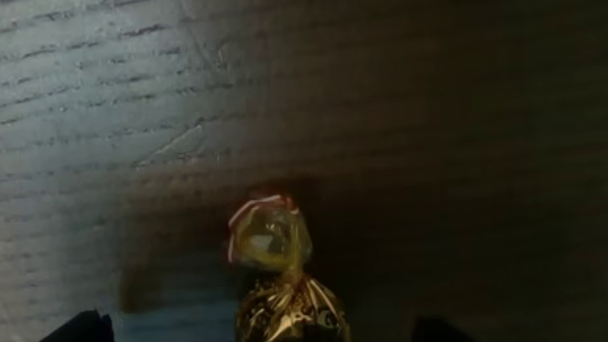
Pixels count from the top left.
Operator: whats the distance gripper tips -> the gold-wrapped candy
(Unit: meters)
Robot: 0.008 meters.
